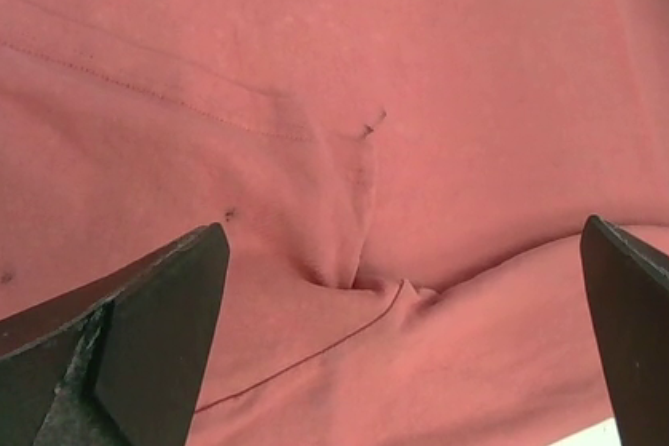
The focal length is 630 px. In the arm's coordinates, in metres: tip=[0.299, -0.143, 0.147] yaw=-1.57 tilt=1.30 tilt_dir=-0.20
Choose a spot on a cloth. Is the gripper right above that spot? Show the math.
Cloth: pixel (187, 5)
Going straight down, the gripper lands at: (215, 301)
Error right in the image: about -0.029 m
Error up in the image: about 0.126 m
Image right, in the arm's axes = (cos(yaw), sin(yaw)) = (cos(-1.57), sin(-1.57)) = (0.001, -1.000)
Image up, in the arm's axes = (-sin(yaw), cos(yaw)) = (1.000, 0.001)
Move = error right * image right + error up * image up = -0.029 * (0.001, -1.000) + 0.126 * (1.000, 0.001) = (0.126, 0.029) m
Goal = tip + move = (0.299, -0.143) + (0.126, 0.029) = (0.425, -0.114) m
Length of the move = sqrt(0.126^2 + 0.029^2) = 0.129 m
Lined up (within 0.02 m)? 0.129 >= 0.02, so no
